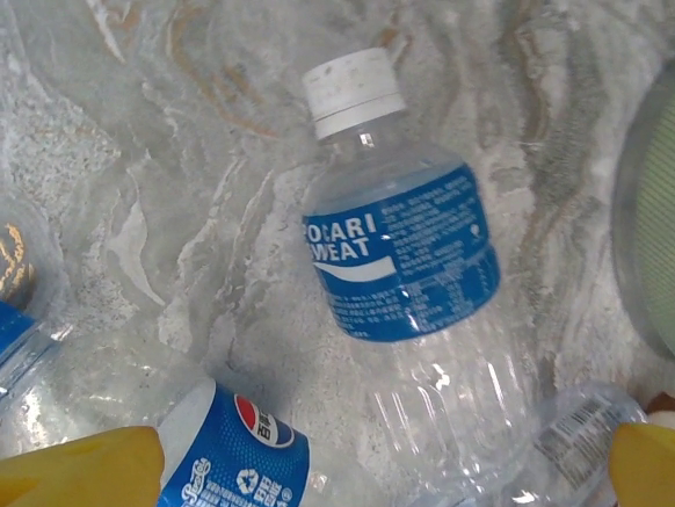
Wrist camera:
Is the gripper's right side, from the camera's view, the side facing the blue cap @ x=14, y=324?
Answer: no
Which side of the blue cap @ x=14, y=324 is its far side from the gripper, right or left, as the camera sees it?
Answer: left
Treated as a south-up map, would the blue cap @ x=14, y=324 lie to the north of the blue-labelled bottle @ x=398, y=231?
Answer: yes
